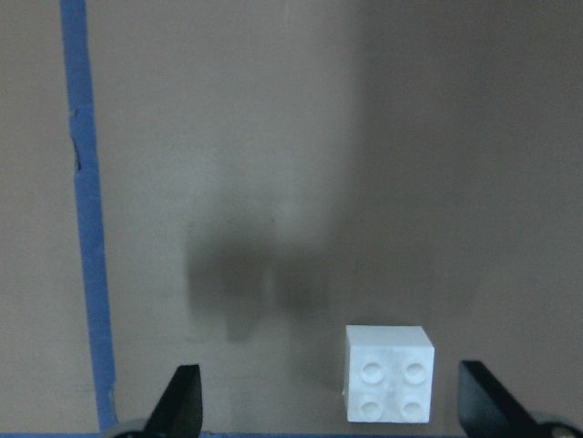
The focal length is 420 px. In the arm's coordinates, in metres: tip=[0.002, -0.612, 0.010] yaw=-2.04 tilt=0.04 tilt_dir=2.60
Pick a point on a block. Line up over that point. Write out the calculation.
Block: pixel (389, 386)
Spot straight below the gripper: (323, 347)
Error right in the image ≈ 0.024 m
Error up in the image ≈ -0.005 m
Image right, in the arm's axes = (cos(yaw), sin(yaw)) = (cos(-2.04), sin(-2.04)) = (-0.452, -0.892)
Image up, in the arm's axes = (-sin(yaw), cos(yaw)) = (0.892, -0.452)
Move = error right × image right + error up × image up = 0.024 × (-0.452, -0.892) + (-0.005) × (0.892, -0.452) = (-0.015, -0.019) m
Target = tip + move = (0.002, -0.612) + (-0.015, -0.019) = (-0.013, -0.631) m
Length of the move = √((-0.015)² + (-0.019)²) = 0.024 m
Already lined up (within 0.02 m)? 0.024 ≥ 0.02, so no
